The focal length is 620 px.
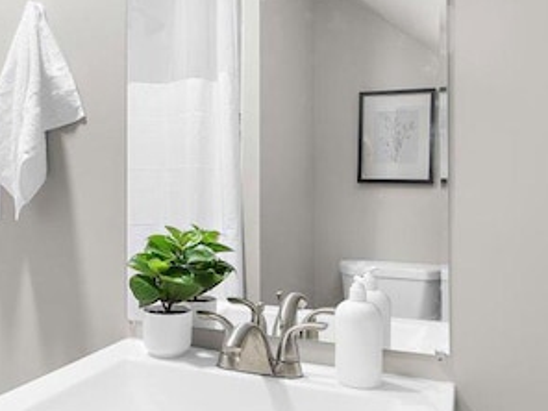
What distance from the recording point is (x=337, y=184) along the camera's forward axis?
4.08 ft

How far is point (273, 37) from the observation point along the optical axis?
128 cm

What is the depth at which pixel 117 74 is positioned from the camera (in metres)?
1.38

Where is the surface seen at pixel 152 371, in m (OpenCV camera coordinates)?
(-0.24, 0.33, 1.20)

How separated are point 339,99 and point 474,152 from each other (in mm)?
258

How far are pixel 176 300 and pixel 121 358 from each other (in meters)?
0.16

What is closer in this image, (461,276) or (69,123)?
(461,276)

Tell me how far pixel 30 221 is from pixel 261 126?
626mm

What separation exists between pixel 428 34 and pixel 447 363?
1.91ft

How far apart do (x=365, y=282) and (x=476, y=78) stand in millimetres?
404

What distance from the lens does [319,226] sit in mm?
1260

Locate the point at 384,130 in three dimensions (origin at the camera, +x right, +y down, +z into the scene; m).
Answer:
(0.19, -0.14, 1.20)

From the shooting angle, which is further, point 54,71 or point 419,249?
point 54,71

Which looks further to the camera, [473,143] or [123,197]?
[123,197]

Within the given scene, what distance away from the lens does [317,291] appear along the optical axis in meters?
1.26

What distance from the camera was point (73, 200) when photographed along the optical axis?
1.42 metres

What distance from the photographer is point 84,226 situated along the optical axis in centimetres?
142

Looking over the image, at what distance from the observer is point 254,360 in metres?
1.18

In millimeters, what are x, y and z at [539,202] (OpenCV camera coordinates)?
(429, -5, 1126)

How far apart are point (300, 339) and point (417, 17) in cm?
64

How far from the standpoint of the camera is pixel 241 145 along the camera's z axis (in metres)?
1.31
